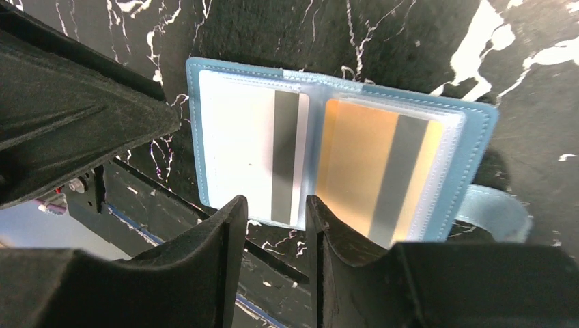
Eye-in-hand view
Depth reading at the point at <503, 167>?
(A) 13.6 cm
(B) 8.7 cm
(A) 13.6 cm
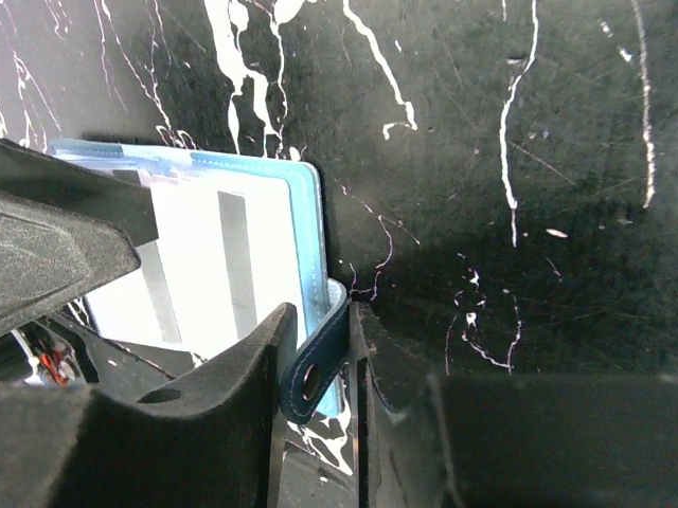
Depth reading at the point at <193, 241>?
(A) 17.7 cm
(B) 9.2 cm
(A) 17.7 cm
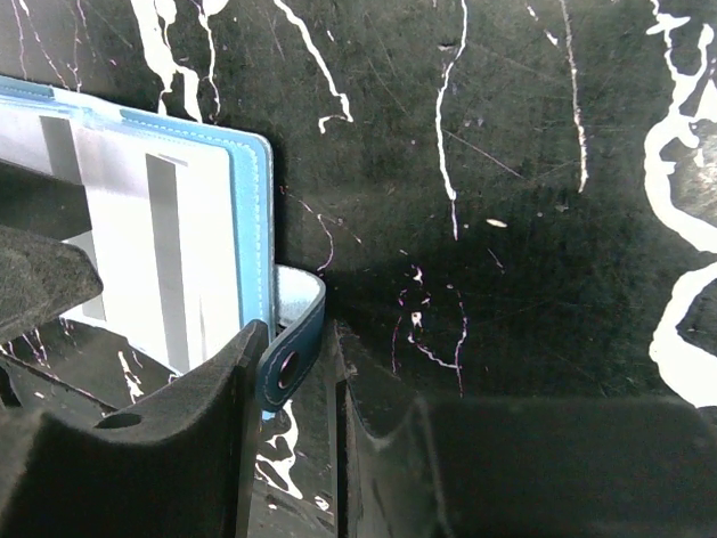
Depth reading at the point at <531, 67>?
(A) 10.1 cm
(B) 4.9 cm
(A) 10.1 cm
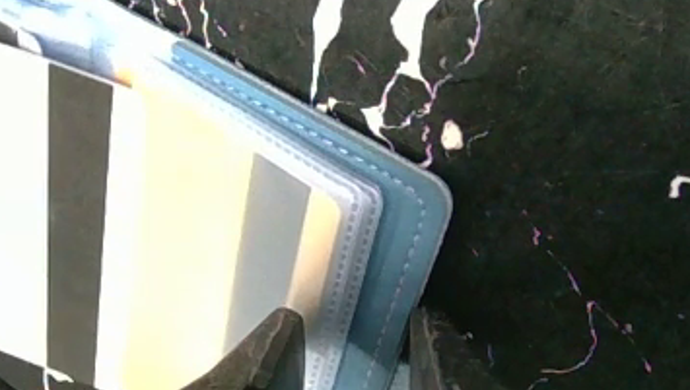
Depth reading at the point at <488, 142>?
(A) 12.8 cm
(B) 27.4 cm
(A) 12.8 cm
